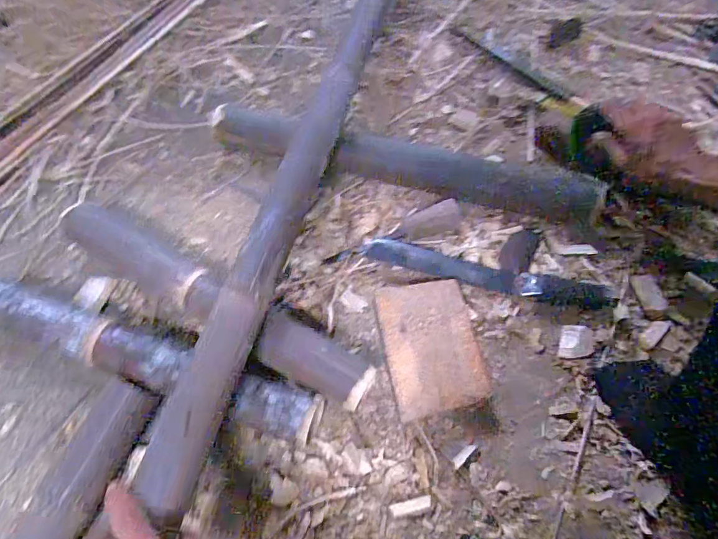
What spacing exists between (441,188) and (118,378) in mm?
524

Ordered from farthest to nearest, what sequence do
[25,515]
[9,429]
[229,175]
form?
1. [229,175]
2. [9,429]
3. [25,515]

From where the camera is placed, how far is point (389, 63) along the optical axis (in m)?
0.803

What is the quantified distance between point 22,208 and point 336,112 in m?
0.529

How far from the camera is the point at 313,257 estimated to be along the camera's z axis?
0.619m

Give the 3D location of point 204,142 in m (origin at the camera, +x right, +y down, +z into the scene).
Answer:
(-0.265, -0.217, 0.736)

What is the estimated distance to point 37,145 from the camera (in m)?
0.727

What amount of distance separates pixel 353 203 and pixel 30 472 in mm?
539

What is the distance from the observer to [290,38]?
33.93 inches

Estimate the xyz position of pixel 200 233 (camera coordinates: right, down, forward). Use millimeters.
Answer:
(-244, -56, 659)

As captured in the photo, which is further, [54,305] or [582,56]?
[582,56]

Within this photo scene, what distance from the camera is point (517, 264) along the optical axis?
61.7 centimetres

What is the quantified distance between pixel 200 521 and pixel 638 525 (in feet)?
1.587

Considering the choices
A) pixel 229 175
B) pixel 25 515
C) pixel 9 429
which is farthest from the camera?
pixel 229 175

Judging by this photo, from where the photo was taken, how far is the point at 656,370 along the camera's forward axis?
21.52 inches

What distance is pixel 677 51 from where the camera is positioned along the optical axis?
0.779 meters

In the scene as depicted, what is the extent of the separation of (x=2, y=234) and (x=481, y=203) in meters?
0.731

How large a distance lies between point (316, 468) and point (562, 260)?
43.8 centimetres

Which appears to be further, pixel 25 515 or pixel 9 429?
pixel 9 429

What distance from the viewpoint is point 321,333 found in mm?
577

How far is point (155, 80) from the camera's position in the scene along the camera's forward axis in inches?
31.08

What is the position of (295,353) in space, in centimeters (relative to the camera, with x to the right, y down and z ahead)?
(-8.2, 10.8, 55.0)
